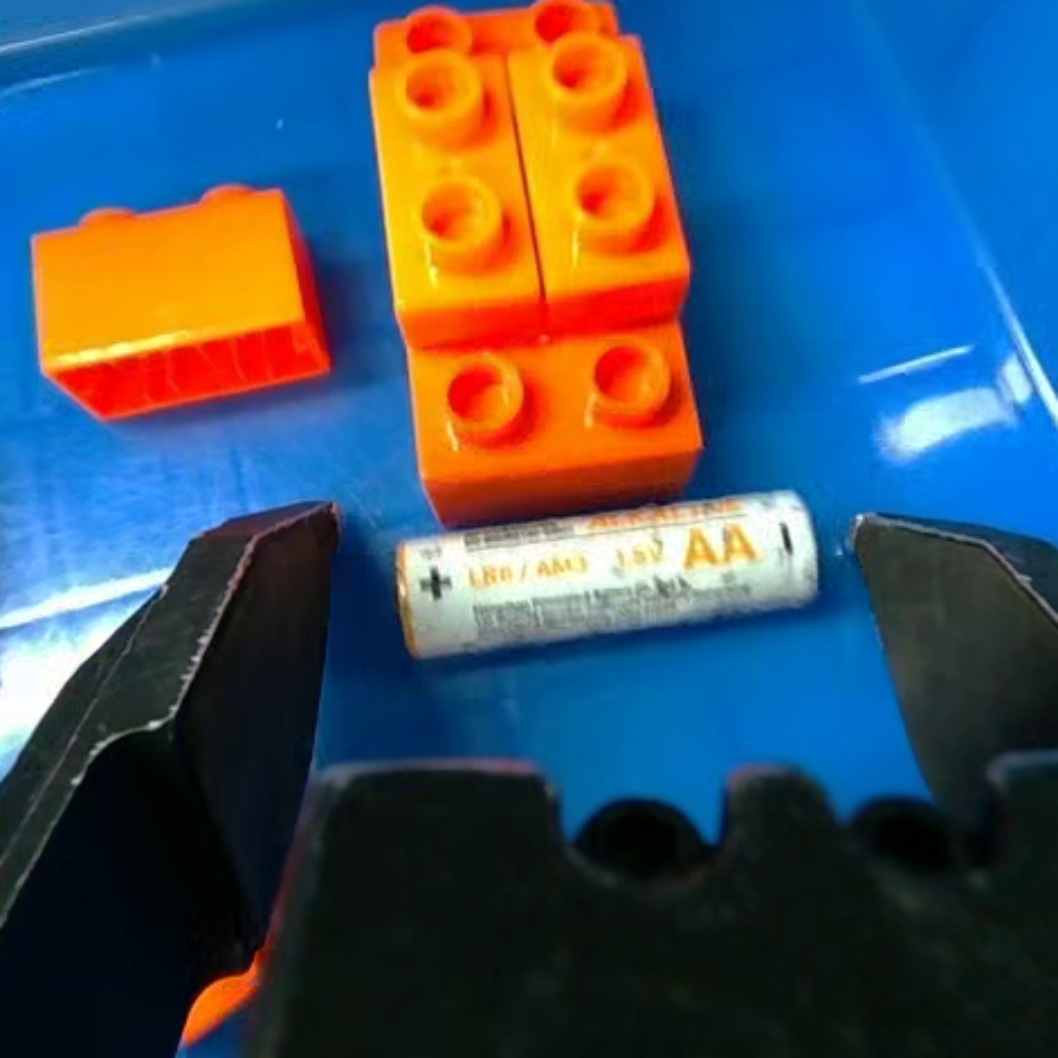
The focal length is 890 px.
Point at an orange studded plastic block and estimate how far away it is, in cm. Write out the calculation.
Pixel: (174, 306)
Edge pixels: (155, 211), (193, 400)
Size in the image = √((193 − 155)² + (400 − 211)²) = 193 px
Real size ≈ 2.3 cm
Depth = focal length × real size ÷ size in the image = 890 × 2.3 ÷ 193 = 10.6 cm
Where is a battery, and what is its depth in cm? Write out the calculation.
Pixel: (549, 580)
Edge pixels: (401, 601), (817, 543)
Size in the image = √((817 − 401)² + (601 − 543)²) = 420 px
Real size ≈ 4.7 cm
Depth = focal length × real size ÷ size in the image = 890 × 4.7 ÷ 420 = 10.0 cm
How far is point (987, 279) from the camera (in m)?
0.121
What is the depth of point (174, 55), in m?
0.129
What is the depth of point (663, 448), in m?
0.096
